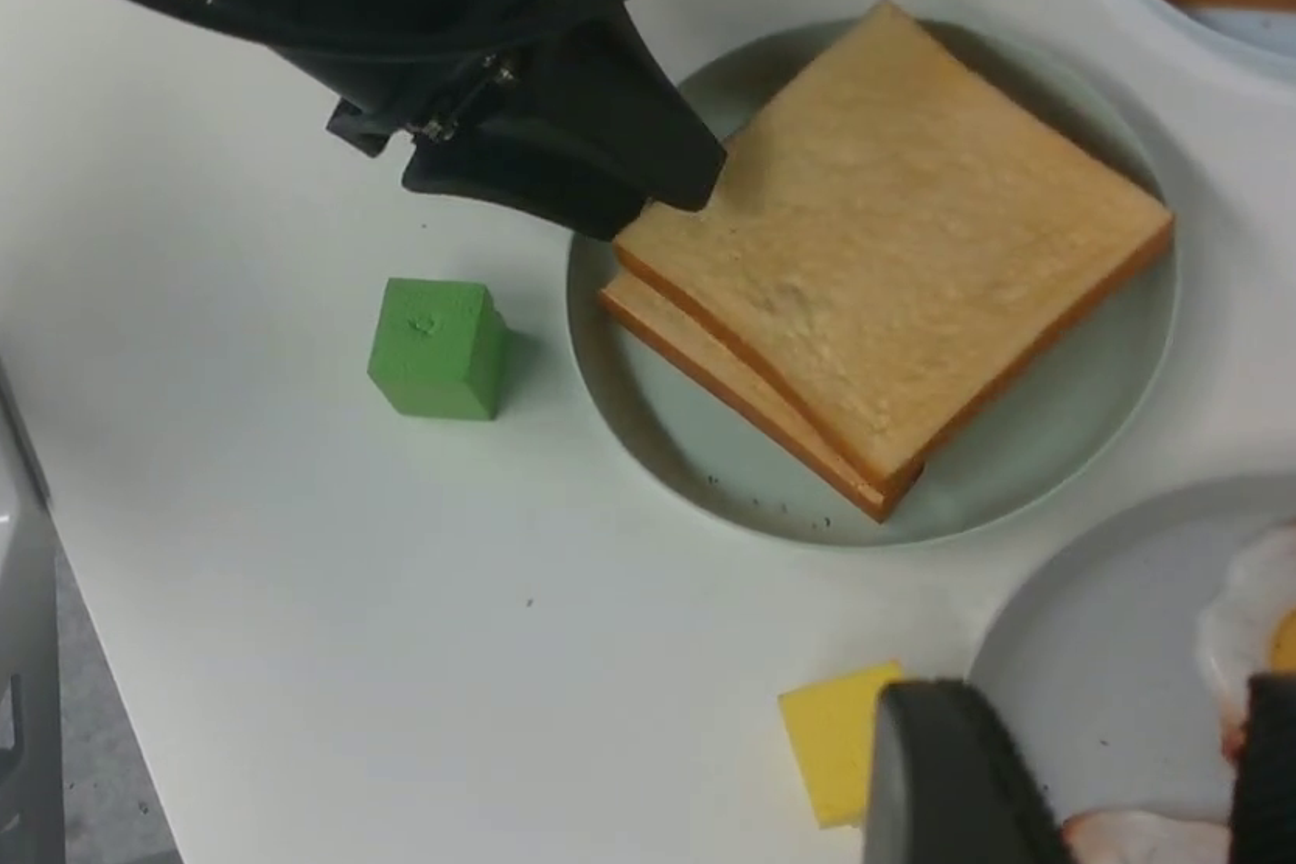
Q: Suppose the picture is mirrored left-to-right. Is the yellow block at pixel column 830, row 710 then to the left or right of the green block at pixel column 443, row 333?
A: left
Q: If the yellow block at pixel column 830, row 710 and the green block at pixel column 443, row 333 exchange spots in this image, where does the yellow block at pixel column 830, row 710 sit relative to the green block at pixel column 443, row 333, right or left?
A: left
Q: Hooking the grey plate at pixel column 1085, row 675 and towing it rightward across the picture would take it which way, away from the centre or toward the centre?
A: away from the centre
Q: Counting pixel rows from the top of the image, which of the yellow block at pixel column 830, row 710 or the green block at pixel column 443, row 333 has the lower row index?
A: the green block
